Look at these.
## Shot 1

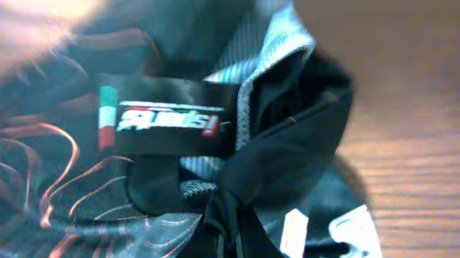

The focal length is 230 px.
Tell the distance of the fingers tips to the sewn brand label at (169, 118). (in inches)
3
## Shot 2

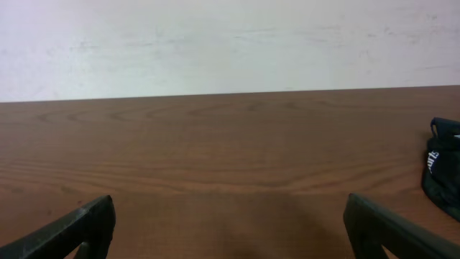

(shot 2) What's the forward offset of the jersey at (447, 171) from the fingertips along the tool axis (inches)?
7
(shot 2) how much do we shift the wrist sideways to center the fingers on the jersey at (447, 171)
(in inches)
right 11
